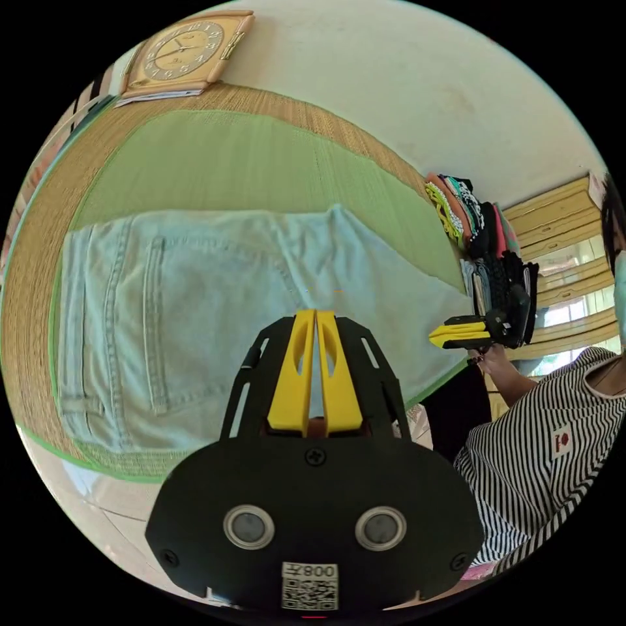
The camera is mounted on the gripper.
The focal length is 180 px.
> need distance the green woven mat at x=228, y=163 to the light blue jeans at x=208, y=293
11 in.
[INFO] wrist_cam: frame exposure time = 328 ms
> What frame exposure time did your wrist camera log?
The logged frame exposure time is 328 ms.
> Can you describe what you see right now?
A black and yellow gripper is held over light blue jeans on a green mat, with a clock, a pile of clothes and a person in a striped shirt holding another gripper nearby.
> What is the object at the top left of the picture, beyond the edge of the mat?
A clock
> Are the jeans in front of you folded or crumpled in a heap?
Folded
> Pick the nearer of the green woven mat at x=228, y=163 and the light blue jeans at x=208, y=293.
The light blue jeans.
